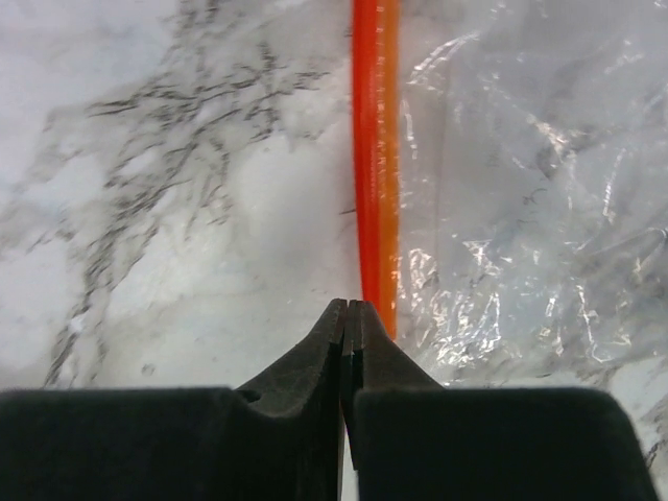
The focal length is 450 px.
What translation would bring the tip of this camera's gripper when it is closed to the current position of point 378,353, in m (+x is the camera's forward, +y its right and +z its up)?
(-0.053, 0.004, -0.003)

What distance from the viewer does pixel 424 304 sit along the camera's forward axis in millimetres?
209

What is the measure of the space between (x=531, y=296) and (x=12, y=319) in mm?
237

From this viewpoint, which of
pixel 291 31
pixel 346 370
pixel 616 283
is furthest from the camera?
pixel 616 283

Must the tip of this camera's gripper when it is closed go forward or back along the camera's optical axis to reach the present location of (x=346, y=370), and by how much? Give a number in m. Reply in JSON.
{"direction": "back", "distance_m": 0.057}

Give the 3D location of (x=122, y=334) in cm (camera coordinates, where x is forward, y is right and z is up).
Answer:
(21.3, -9.5, -3.8)

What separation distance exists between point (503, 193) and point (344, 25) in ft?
0.321

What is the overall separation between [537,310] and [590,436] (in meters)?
0.196

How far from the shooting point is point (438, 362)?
0.706ft

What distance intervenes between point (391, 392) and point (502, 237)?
0.183 metres

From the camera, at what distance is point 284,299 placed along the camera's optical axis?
0.209 metres

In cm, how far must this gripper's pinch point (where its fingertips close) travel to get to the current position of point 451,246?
7.5

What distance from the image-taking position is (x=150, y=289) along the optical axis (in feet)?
0.684

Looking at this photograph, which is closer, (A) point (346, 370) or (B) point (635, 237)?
(A) point (346, 370)

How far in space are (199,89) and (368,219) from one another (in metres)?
0.087

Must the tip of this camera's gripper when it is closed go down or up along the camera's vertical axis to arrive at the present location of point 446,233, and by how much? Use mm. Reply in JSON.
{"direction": "up", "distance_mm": 27}

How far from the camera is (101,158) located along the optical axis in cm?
19.6

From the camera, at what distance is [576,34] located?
18.2 cm

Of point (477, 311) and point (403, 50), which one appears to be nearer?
point (403, 50)

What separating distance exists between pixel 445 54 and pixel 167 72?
0.372 ft

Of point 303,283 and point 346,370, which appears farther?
point 303,283

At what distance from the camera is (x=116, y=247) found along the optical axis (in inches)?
8.05

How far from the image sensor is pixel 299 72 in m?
0.187

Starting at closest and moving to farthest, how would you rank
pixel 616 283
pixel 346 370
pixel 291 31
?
pixel 346 370 < pixel 291 31 < pixel 616 283

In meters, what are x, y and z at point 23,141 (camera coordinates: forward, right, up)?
(0.195, -0.126, 0.045)

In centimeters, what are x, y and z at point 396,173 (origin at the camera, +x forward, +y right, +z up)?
(19.2, 2.7, 3.3)

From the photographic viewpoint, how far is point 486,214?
19.9cm
